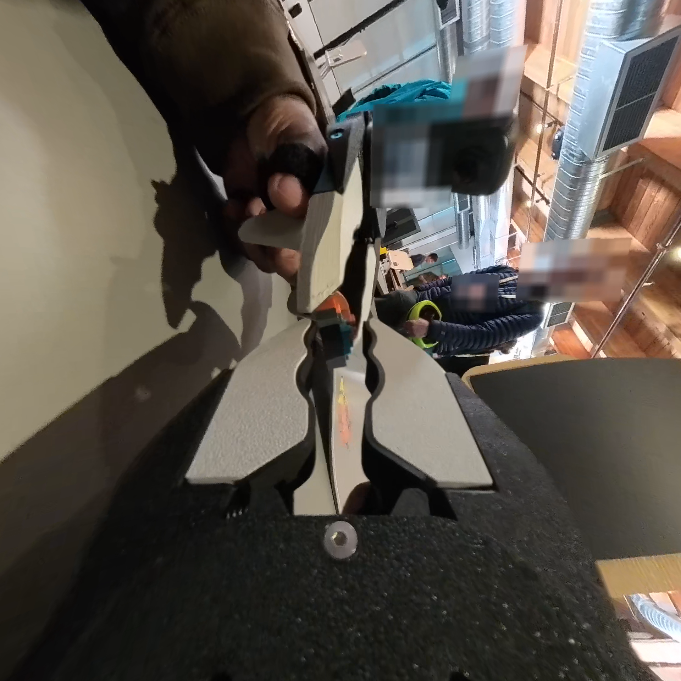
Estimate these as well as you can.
Guess how far the spot at (182, 38) is from the lens.
~0.16 meters.
How do the spot at (458, 30) and the spot at (587, 604) compare, which is closer to the camera?
The spot at (587, 604).
Which is further off, the spot at (416, 67) or the spot at (171, 280)?
The spot at (416, 67).
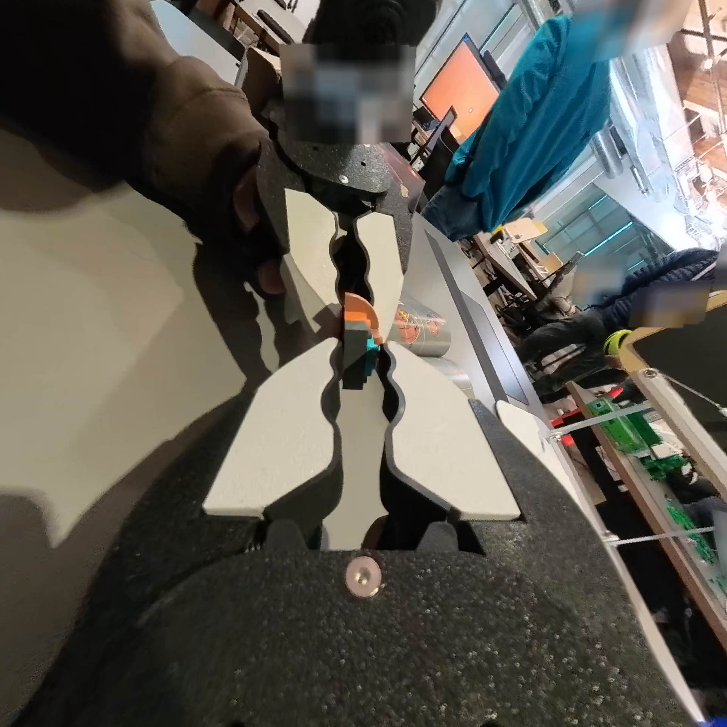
Guess how far the spot at (637, 490) is from the lens.
~1.21 meters.
How do the spot at (545, 52) and the spot at (498, 309) compare, which is closer to the camera?
The spot at (545, 52).
Which is further off, the spot at (544, 51) or the spot at (218, 41)?
The spot at (218, 41).
